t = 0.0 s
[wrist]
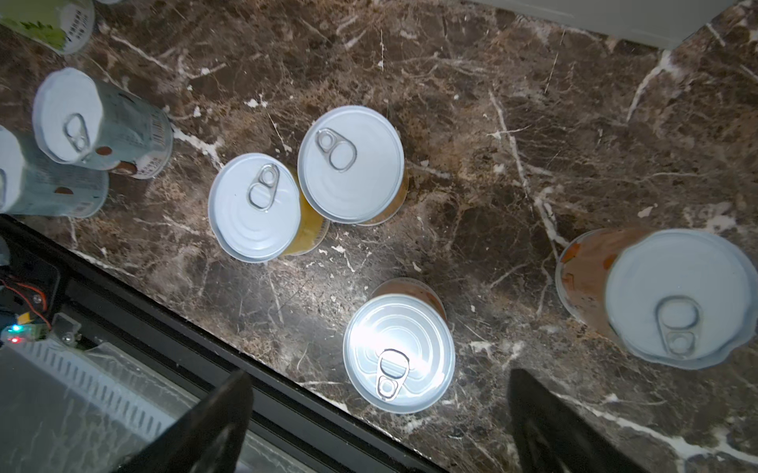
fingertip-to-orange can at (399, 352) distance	8.8 centimeters
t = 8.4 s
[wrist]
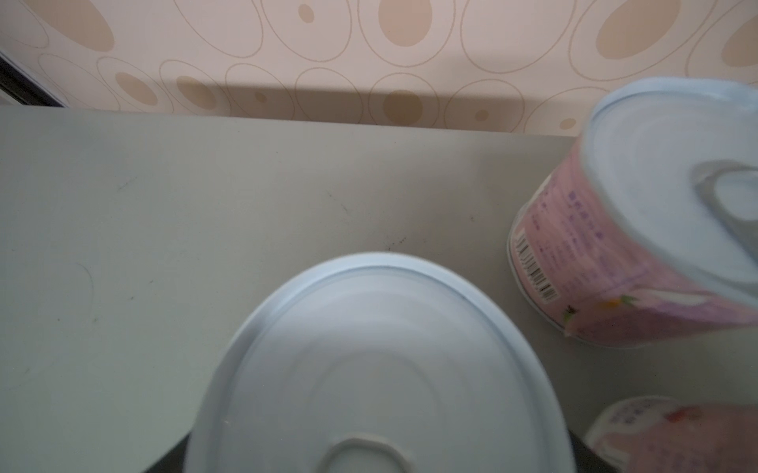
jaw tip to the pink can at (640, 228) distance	8.9 centimeters
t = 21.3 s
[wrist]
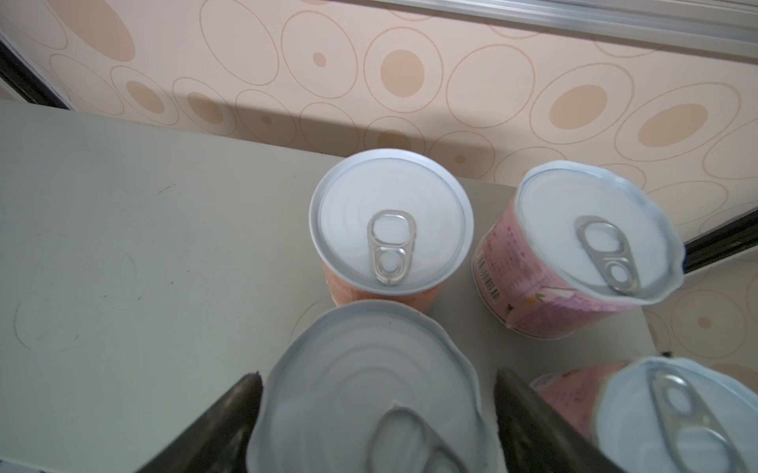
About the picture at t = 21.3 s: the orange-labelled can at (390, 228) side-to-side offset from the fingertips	0.7 centimeters right
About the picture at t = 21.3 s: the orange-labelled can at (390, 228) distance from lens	12.0 centimeters
